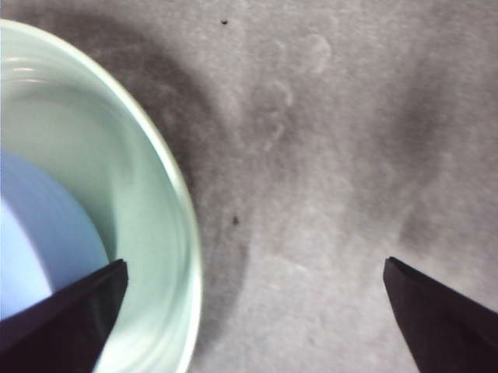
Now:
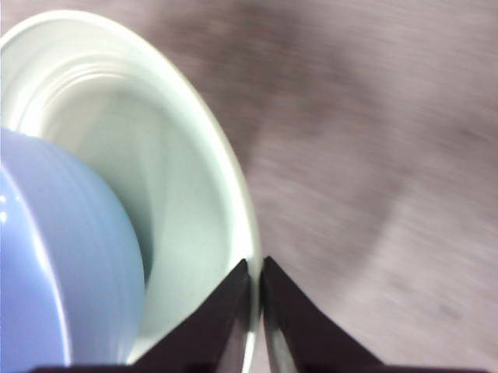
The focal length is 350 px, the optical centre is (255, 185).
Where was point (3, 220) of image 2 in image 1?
out of view
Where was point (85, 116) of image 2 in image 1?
out of view
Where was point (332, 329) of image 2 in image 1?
on the gripper
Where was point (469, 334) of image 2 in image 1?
[264, 246]
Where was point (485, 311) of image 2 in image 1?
[272, 217]
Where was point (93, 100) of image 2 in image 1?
out of view
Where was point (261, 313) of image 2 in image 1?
on the gripper
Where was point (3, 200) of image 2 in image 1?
out of view
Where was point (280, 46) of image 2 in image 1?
out of view
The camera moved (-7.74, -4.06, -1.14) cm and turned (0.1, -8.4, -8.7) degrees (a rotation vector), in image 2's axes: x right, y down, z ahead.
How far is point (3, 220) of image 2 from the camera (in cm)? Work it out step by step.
Same point in image 1: out of view, so can't triangulate
Estimated depth ≈ 17.5 cm
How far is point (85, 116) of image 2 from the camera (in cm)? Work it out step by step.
Same point in image 1: out of view, so can't triangulate
Estimated depth ≈ 16.8 cm
